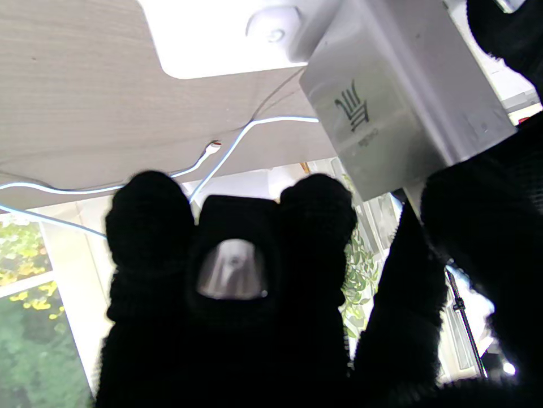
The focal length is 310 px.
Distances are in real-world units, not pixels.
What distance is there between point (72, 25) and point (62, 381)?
427 millimetres

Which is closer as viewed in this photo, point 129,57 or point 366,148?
point 366,148

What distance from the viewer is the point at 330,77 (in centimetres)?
10.1

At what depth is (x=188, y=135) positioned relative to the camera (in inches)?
10.08

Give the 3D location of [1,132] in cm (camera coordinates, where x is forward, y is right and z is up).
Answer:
(16.0, -14.3, 3.8)

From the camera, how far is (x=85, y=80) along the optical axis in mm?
138

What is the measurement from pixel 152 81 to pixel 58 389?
406mm

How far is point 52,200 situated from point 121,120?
0.667ft

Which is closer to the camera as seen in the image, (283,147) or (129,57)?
(129,57)

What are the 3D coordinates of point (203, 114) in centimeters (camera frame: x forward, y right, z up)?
(22.3, -5.0, 6.5)

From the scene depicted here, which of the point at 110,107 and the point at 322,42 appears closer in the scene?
the point at 322,42

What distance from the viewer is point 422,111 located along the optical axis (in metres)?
0.087

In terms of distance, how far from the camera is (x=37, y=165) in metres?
0.218

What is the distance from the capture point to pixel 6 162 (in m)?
0.196

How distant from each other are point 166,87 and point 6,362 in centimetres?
38.4

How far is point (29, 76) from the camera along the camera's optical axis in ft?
0.407

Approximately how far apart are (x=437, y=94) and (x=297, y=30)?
4.5cm

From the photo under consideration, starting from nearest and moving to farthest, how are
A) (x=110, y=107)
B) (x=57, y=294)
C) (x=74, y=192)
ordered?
1. (x=110, y=107)
2. (x=74, y=192)
3. (x=57, y=294)

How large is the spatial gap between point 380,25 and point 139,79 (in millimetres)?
117

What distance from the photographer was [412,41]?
8.8 cm

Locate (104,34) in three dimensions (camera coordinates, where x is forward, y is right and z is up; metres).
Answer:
(0.114, -0.063, 0.064)

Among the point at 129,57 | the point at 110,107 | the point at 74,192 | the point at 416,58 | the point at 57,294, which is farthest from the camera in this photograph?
the point at 57,294

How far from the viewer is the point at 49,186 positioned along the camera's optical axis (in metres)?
0.276
